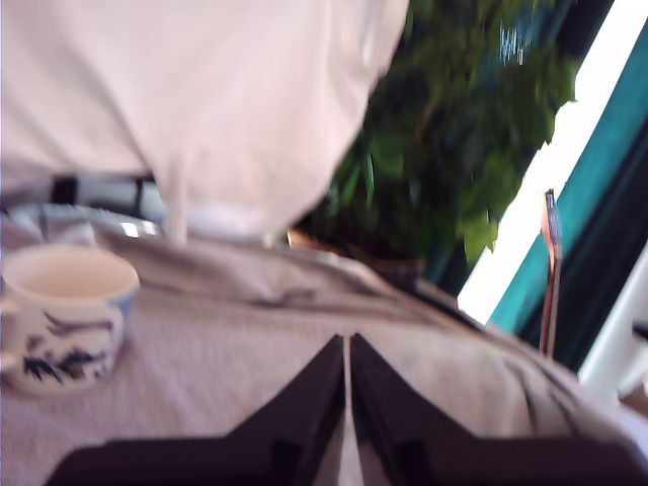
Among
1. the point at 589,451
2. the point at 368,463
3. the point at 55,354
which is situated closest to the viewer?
the point at 589,451

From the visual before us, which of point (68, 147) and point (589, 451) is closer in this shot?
point (589, 451)

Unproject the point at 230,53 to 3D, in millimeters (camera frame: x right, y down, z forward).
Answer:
(-93, -179, 439)

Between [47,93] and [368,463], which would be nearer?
[368,463]

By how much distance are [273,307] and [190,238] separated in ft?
0.385

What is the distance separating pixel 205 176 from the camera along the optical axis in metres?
0.485

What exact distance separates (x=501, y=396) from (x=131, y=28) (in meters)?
0.452

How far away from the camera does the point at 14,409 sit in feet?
0.921

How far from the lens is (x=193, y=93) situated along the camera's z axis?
438 millimetres

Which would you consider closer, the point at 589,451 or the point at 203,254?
the point at 589,451

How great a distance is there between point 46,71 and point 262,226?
0.830ft

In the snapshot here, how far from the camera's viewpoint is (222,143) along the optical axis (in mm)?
477

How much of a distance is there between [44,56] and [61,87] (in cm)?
2.6

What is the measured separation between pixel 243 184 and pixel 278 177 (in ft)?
0.136

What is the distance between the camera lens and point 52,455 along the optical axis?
26.1 centimetres

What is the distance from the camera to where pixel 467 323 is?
1.686ft

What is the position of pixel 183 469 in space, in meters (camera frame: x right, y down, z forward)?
(-0.017, 0.027, 0.054)

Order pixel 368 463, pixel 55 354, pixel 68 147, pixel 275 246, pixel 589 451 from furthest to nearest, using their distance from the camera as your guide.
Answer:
1. pixel 275 246
2. pixel 68 147
3. pixel 55 354
4. pixel 368 463
5. pixel 589 451

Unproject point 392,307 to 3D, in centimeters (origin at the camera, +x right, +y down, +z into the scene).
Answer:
(7.1, 7.2, 49.9)

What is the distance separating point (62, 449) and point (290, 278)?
26.8cm

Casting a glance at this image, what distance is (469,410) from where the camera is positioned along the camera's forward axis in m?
0.390

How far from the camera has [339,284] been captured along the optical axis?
0.515m

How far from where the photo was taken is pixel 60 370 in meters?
0.295
